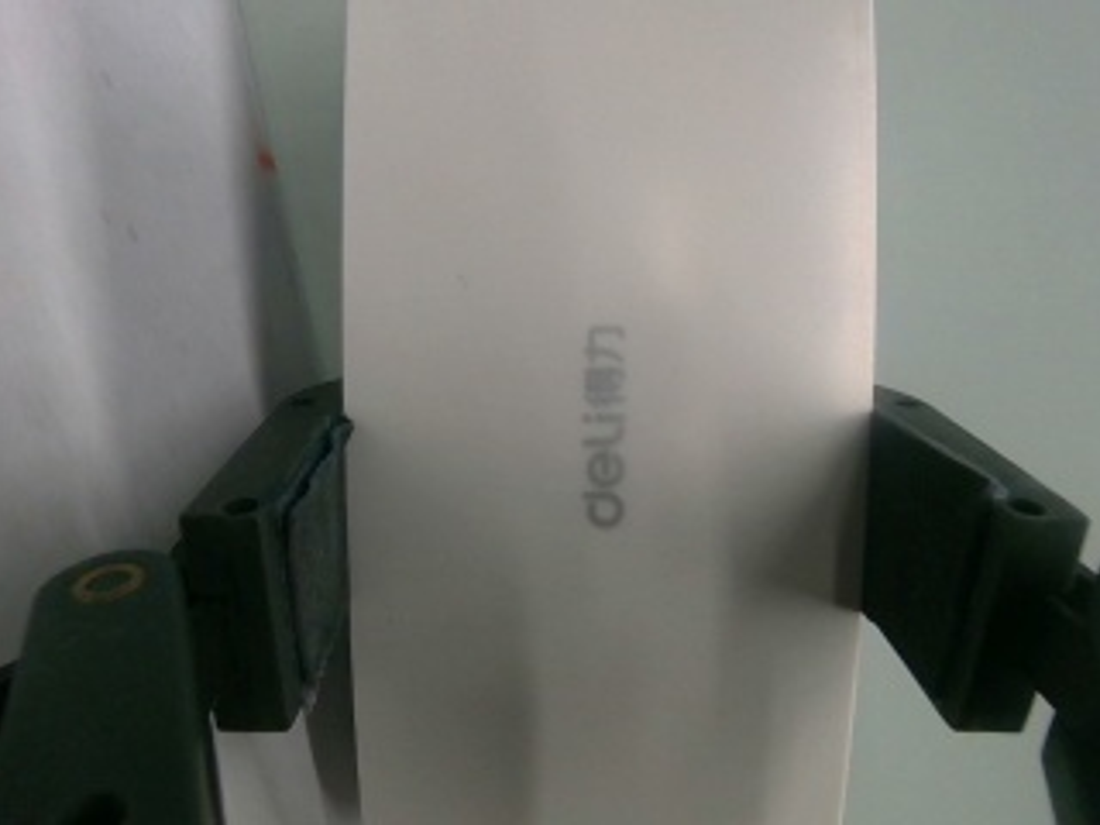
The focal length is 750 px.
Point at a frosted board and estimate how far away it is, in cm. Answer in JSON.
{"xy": [610, 152], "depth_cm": 8.6}
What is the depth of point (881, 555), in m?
0.085
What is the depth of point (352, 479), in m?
0.088
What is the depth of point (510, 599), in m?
0.088
